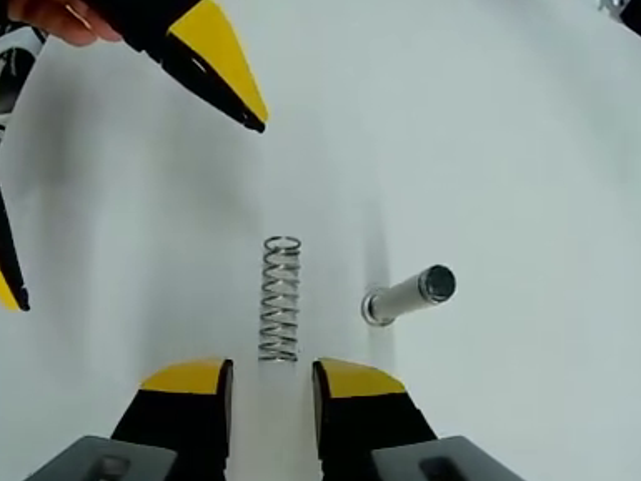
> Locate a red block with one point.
no red block visible
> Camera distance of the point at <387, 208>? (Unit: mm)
about 177 millimetres
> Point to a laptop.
laptop not found
